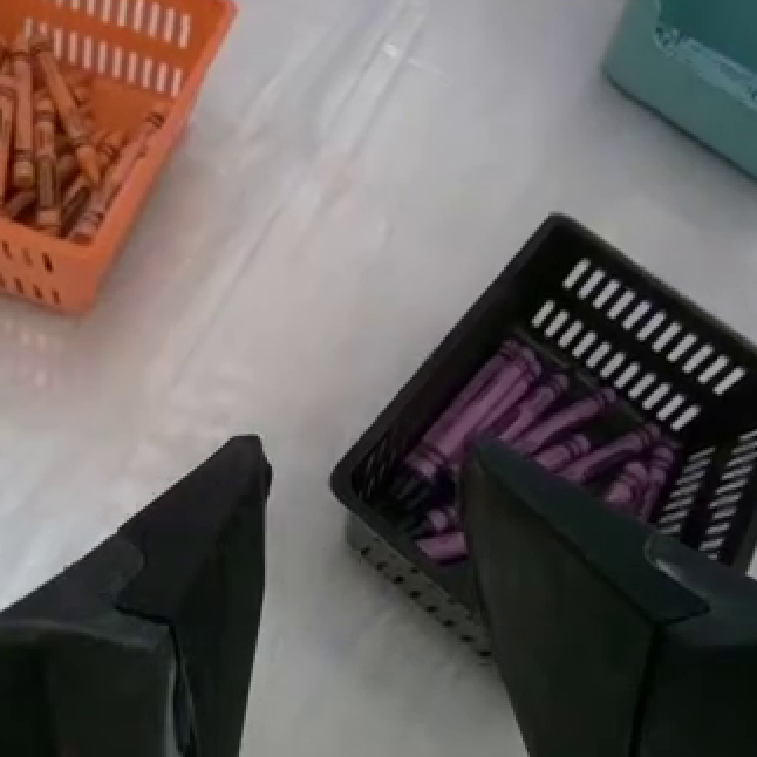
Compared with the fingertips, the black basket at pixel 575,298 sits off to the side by 104 millimetres right.
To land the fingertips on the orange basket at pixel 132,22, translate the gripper 81 millimetres left, 74 millimetres up and 261 millimetres forward.
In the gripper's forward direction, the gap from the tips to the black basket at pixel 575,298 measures 200 millimetres.
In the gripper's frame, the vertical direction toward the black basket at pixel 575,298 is down.
